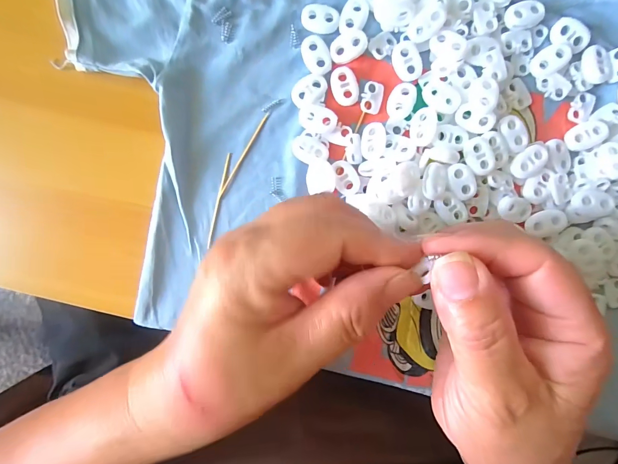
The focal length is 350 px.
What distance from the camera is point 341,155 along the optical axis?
8.39 inches

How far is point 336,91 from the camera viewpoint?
0.683 feet

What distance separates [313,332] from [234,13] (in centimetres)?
19.4

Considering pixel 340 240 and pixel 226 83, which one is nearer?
pixel 340 240

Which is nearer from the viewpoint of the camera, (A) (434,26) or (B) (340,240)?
(B) (340,240)

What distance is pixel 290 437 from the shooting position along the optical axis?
20.5cm

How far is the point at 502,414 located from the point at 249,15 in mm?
238

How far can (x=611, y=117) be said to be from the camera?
207 mm

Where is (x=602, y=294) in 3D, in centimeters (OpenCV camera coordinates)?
(18.4, 3.9, 21.7)

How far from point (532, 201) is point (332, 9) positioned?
0.540ft

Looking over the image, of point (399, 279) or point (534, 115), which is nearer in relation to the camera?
point (399, 279)

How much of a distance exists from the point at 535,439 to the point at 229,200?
0.609 feet

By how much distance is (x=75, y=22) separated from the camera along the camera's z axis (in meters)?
0.20

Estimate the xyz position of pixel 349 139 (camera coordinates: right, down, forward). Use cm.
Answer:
(2.5, -5.6, 21.0)

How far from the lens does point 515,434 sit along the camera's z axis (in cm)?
12.4

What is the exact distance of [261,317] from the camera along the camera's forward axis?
4.74 inches

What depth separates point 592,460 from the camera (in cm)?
47.1

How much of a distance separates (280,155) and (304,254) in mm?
111

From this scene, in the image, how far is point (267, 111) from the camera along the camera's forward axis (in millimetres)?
211

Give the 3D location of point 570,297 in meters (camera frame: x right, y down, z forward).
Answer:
(0.093, 0.023, 0.123)

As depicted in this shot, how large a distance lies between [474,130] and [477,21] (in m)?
0.06
